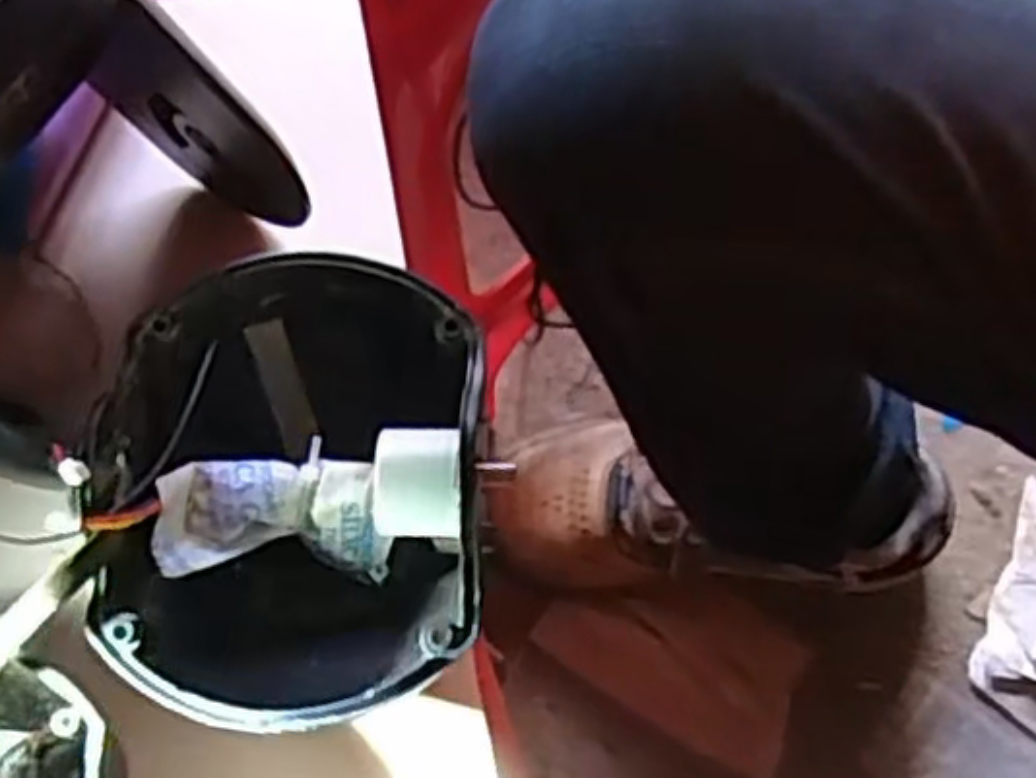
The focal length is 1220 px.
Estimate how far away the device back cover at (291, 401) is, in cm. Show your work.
Edge pixels: (279, 255), (279, 733)
Real size ≈ 11.6 cm
Size in the image = 733 − 255 = 478 px
Depth = focal length × real size ÷ size in the image = 1220 × 11.6 ÷ 478 = 29.6 cm
